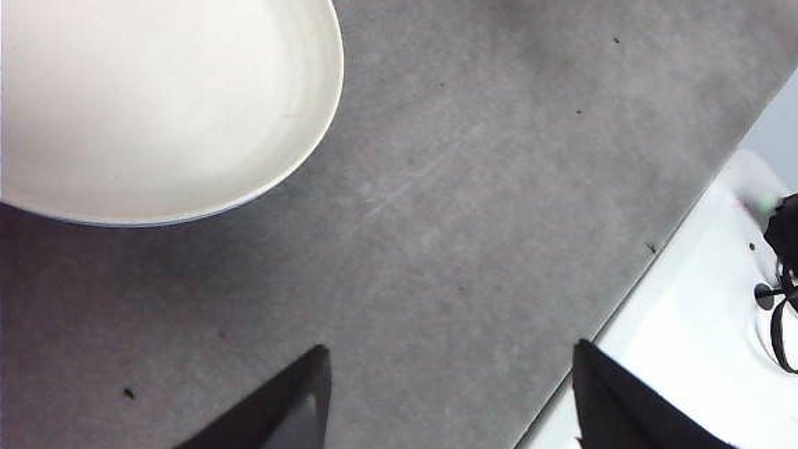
How far off are the gripper fingertips from the white plate located at (x=140, y=42) (mm)? Approximately 260 mm.
